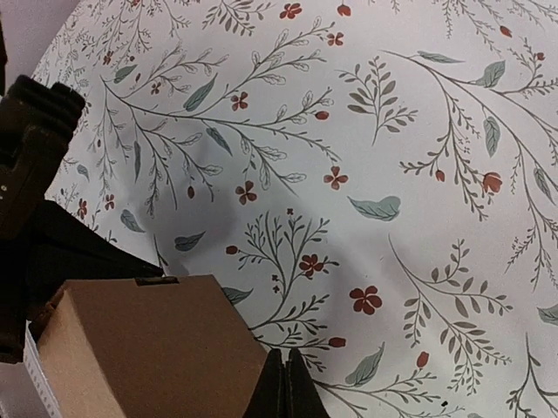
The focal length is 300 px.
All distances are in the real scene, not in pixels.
the spot at (207, 101) → the spot at (330, 84) length: 87mm
the spot at (207, 101) vs the spot at (83, 327) depth delta: 109mm
the spot at (349, 258) camera distance: 155mm
the spot at (330, 84) observed depth: 168mm
the spot at (206, 311) z-depth: 152mm
camera proximity the spot at (153, 294) vs the spot at (169, 366): the spot at (169, 366)
